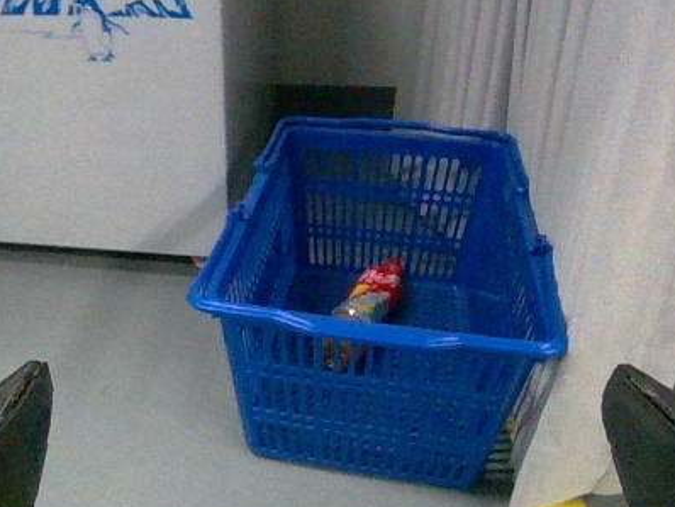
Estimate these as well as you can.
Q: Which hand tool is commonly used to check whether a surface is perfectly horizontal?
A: A spirit level
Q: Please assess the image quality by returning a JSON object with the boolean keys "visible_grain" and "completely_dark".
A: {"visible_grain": true, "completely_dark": false}
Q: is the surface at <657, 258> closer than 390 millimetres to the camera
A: No.
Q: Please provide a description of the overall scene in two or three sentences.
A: A blue perforated plastic basket stands on a grey floor, with a bottle bearing a red and yellow label lying inside it. To the left is a white, box-like unit decorated with a blue penguin drawing, and pale curtains hang on the right. Dark gripper fingers are visible at the lower left and lower right edges.
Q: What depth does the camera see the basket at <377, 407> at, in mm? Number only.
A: 678
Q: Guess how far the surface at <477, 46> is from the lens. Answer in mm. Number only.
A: 916
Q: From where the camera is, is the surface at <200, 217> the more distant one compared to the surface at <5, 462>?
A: Yes.
